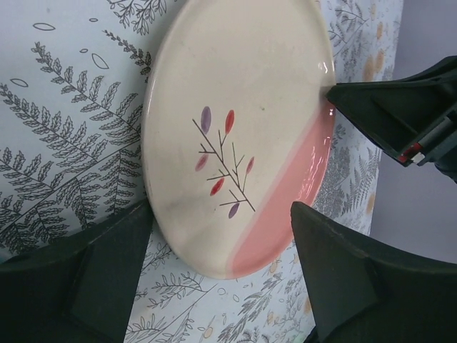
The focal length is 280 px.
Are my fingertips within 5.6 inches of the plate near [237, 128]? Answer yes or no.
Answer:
yes
